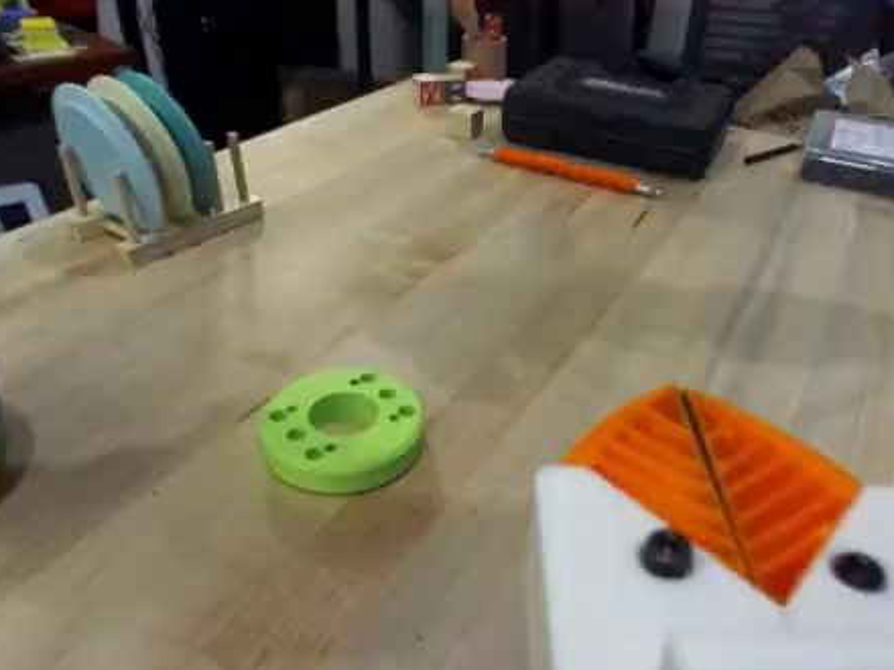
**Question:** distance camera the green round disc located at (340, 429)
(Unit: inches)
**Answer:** 16.6

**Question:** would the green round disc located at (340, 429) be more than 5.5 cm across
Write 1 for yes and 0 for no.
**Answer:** 1

